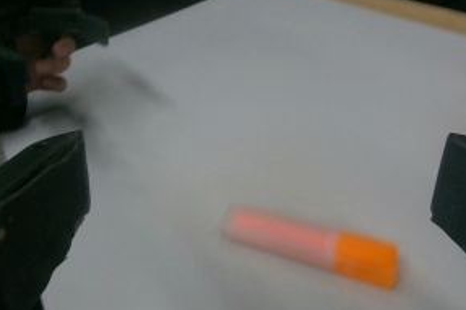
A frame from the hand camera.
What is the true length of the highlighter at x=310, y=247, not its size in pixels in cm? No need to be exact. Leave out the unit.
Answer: 11
